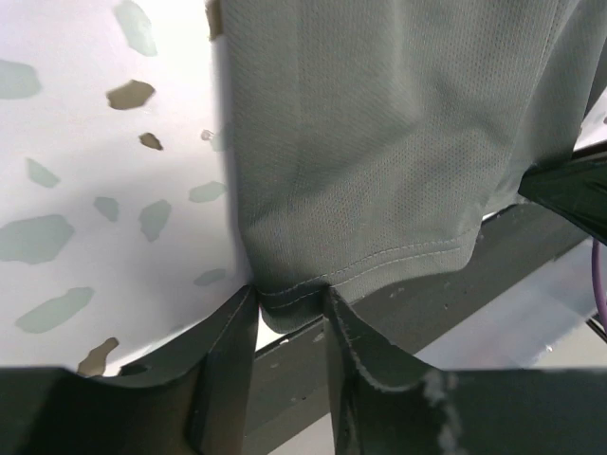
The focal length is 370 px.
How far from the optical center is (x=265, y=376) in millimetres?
190

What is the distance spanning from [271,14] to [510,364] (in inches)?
24.37

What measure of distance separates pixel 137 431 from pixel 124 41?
77mm

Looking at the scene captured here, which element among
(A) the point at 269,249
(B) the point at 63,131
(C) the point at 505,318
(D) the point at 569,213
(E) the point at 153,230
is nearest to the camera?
(B) the point at 63,131

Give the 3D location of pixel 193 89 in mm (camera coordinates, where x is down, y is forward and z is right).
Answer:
(-36, 93, -30)

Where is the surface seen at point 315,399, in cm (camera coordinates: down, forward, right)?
(10.6, 23.2, 0.4)

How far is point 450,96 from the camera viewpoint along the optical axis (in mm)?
136

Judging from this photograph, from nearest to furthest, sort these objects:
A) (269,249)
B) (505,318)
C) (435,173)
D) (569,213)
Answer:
(269,249)
(435,173)
(569,213)
(505,318)

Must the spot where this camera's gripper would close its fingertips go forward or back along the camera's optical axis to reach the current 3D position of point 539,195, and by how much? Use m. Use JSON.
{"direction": "forward", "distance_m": 0.062}

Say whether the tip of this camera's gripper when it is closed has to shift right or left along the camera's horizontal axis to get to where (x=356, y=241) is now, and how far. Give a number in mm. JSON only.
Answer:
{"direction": "right", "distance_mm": 27}

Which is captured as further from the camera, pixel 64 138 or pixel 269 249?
pixel 269 249

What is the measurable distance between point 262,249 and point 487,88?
10.2 centimetres

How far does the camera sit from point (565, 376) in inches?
1.31

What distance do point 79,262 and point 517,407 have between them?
0.110m

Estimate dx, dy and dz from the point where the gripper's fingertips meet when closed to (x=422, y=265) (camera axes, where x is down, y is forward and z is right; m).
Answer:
(-0.008, 0.026, 0.061)

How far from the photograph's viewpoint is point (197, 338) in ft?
0.292

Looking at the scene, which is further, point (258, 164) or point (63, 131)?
point (258, 164)

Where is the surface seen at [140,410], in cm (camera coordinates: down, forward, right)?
(2.3, 4.6, -2.1)

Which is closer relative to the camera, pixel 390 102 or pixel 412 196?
pixel 390 102

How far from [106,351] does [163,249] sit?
0.149 ft

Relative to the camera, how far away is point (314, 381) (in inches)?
8.62

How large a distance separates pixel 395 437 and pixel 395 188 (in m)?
0.115

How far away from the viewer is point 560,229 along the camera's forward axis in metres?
0.317

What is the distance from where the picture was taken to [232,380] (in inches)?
3.56

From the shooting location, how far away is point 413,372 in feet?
0.220

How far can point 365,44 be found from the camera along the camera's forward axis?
0.108m

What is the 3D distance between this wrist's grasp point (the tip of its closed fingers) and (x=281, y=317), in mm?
13
